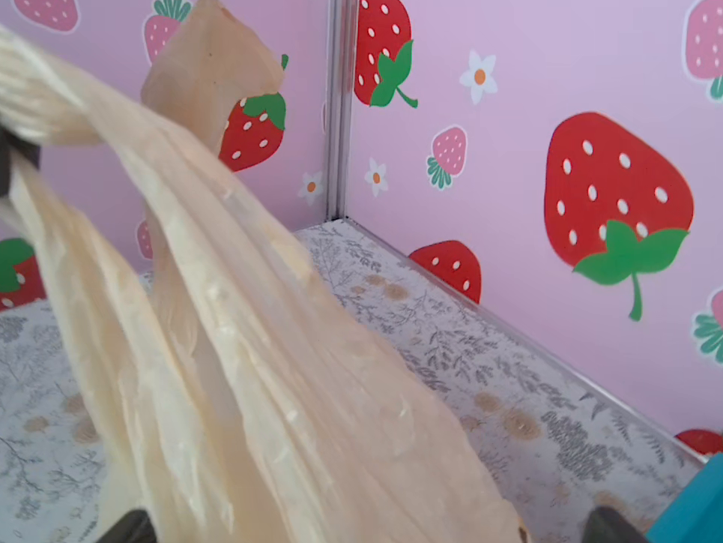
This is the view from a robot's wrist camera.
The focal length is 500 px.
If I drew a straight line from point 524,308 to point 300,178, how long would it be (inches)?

roughly 18 inches

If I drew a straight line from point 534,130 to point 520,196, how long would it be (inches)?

roughly 3 inches

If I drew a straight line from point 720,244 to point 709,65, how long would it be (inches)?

roughly 6 inches

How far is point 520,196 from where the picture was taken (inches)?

roughly 26 inches

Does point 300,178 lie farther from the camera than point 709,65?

yes

